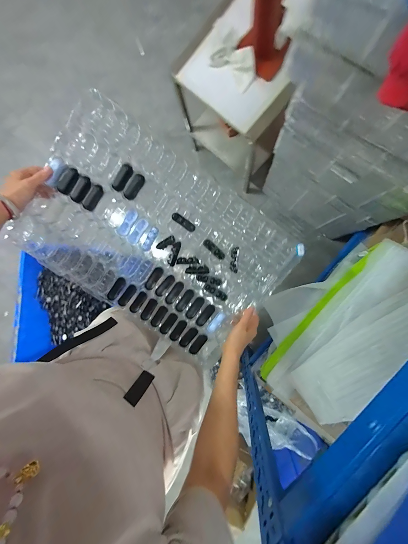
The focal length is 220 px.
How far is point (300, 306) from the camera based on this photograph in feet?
2.543

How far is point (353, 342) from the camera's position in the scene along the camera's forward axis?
567 mm

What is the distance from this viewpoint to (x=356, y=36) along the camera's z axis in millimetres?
398

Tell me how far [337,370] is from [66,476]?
1.979ft

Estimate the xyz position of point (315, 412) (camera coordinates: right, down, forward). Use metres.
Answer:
(0.288, 0.363, 0.565)

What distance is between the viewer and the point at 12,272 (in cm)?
155.8

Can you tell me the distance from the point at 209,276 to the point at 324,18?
0.527 meters

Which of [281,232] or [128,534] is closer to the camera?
[128,534]

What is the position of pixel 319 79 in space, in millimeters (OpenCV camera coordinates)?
(257, -431, 503)

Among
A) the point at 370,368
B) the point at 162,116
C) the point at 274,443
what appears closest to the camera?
the point at 370,368

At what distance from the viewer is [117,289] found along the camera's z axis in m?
0.557

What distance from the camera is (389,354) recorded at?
51.4 cm

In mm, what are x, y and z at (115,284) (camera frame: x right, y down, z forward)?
(-220, 32, 555)

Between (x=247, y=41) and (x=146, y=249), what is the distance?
786 millimetres

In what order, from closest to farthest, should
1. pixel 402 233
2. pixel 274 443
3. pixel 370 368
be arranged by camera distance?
pixel 370 368 → pixel 402 233 → pixel 274 443

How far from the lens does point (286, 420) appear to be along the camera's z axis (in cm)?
98.2

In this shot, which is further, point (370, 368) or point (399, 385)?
point (370, 368)

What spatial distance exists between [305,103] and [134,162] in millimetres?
454

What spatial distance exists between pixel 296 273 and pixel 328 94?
2.957 ft

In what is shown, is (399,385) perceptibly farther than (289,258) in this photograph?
No

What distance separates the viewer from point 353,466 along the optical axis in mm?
315

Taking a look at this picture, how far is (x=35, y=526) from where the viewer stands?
0.152 meters

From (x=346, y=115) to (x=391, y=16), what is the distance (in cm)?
15.6
